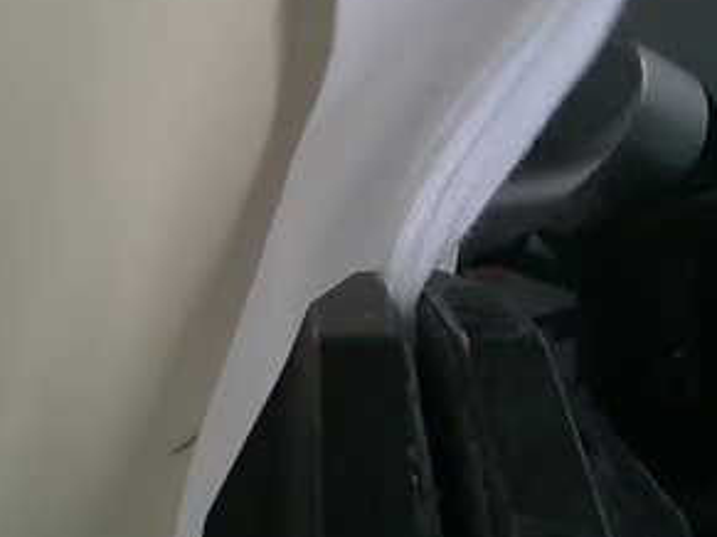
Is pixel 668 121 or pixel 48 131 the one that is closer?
pixel 48 131

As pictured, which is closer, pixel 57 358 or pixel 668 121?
pixel 57 358

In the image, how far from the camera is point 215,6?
0.219 m

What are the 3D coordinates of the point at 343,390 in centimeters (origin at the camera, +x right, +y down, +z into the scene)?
(-0.1, 0.8, 6.9)

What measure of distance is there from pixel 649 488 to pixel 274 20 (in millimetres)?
176

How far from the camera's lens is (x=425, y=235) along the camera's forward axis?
9.3 cm

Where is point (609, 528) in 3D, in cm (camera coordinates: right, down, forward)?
(1.6, 1.6, 6.3)

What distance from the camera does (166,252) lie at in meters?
0.192

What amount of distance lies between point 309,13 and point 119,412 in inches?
4.17

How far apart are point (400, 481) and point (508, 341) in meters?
0.017

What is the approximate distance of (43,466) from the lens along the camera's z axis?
0.551 feet

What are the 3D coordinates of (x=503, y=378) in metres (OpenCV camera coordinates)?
(0.010, 0.008, 0.072)

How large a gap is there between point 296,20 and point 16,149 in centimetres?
7.5

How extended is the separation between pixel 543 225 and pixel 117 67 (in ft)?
0.706

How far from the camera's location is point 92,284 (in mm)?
183

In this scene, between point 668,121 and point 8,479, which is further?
point 668,121

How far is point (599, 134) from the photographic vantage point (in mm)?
361

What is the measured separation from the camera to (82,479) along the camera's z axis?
0.559ft

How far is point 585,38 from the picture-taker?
10.3cm

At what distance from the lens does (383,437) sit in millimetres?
66
